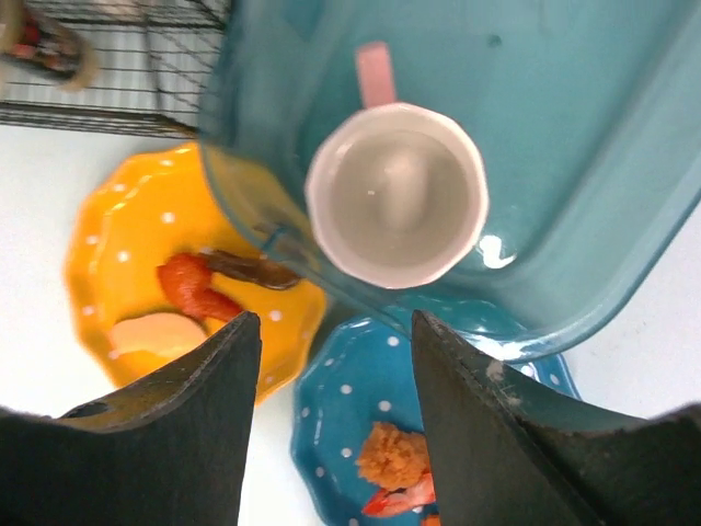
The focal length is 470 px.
(1) The yellow plate @ (115, 252) from the teal tub @ (636, 164), distance (m)?
Solution: Straight line: 0.37 meters.
(2) Let me know the depth of the yellow plate @ (115, 252). Report lengths in m.
Solution: Somewhere near 0.35 meters.
(3) Give the depth of the teal tub @ (636, 164) relative to the camera. Report lengths in m.
Solution: Depth: 0.31 meters.
(4) Is the spot at (104, 208) nearer than 0.19 meters to the camera or not?
Solution: No
(5) How much distance separates the camera from the spot at (484, 308) (m)?
Solution: Estimated at 0.31 meters.
(6) Could you estimate how far the spot at (137, 183) is from the camera (m)?
Solution: Somewhere near 0.33 meters.
